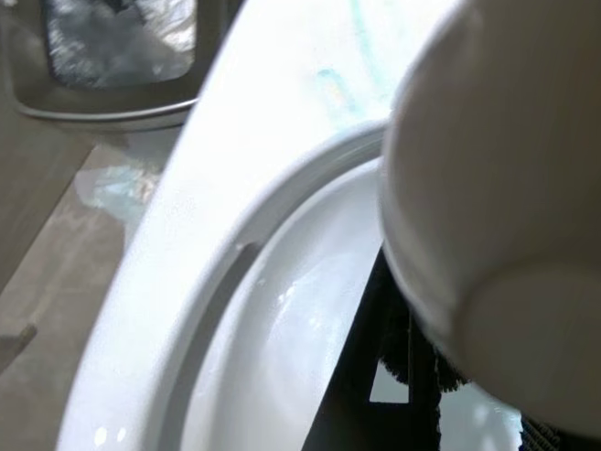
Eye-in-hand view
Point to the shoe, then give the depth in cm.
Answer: not in view
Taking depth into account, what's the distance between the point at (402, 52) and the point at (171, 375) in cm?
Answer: ~21.4 cm
